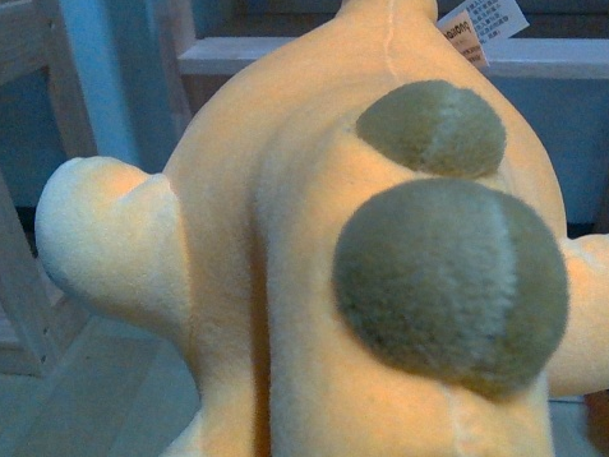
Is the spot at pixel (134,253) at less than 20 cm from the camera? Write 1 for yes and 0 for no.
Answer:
1
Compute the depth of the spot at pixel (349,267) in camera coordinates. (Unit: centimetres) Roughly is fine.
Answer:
Roughly 6 cm.
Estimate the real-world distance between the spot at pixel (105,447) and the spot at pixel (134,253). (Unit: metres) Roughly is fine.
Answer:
Roughly 0.69 m.
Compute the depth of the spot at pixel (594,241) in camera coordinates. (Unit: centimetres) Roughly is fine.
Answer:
Roughly 14 cm.
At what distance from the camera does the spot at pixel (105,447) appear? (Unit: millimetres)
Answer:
Roughly 697 mm.
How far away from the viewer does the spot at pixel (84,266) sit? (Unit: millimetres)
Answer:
Roughly 127 mm.
